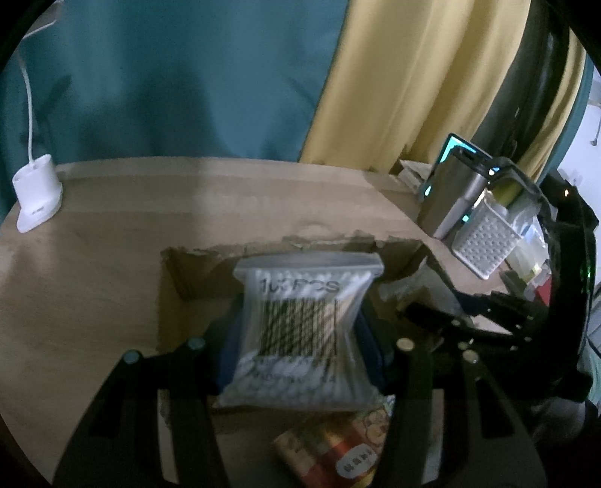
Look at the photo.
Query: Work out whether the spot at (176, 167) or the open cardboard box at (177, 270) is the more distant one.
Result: the spot at (176, 167)
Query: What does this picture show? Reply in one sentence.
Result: A black two-fingered gripper is at a clear plastic bag of white sticks over an open cardboard box on a wooden table, with blue and yellow curtains behind.
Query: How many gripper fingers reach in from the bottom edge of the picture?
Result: Two
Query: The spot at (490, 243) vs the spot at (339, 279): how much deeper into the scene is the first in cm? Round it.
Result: 18 cm
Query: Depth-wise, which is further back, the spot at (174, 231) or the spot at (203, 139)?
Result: the spot at (203, 139)
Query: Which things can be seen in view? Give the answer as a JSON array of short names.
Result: ["clear plastic bag of white sticks", "open cardboard box", "wooden table", "metal tumbler", "perforated light-coloured holder", "white device with a cable", "red and yellow package", "blue curtain", "yellow curtain", "black gripper"]
